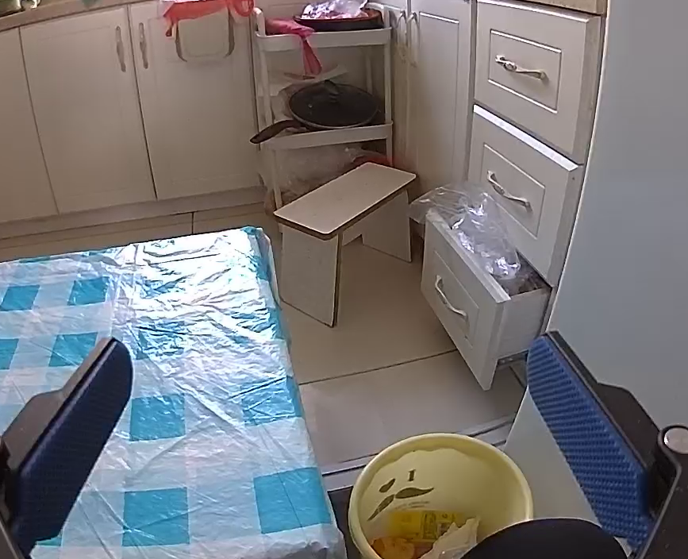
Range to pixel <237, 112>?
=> 143.8cm
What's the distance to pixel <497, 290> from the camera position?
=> 78.7cm
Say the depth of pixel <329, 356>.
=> 108.9cm
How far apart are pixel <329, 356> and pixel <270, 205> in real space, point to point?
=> 55.3cm
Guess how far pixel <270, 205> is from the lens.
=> 143.1cm
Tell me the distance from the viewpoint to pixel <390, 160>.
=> 139.3cm
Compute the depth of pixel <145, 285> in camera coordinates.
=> 59.6cm
